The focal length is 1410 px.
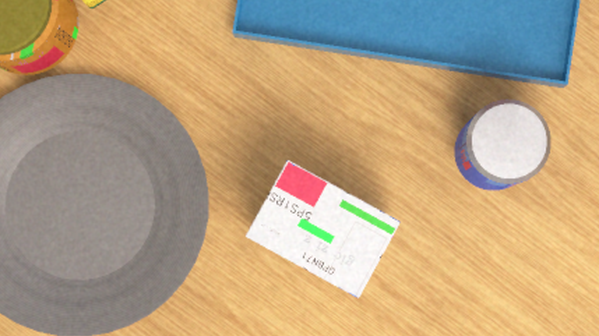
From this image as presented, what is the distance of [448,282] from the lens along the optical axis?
1198 millimetres

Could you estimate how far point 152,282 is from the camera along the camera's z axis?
1192mm

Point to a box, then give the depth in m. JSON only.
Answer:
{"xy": [323, 229], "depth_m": 1.036}

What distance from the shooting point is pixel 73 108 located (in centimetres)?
120.6

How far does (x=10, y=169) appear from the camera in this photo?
1210 millimetres

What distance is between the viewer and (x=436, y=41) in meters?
1.21

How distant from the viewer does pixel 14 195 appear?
3.968 feet

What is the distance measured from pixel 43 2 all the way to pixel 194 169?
7.53 inches

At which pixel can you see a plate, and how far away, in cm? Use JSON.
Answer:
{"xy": [77, 205], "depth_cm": 120.7}

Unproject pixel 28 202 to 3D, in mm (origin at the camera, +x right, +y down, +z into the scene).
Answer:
(-230, 30, 1209)

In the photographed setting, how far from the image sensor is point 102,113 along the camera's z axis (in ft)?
3.96

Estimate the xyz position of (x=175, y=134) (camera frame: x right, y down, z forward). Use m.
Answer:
(-0.105, -0.028, 1.196)

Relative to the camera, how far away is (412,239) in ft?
3.94
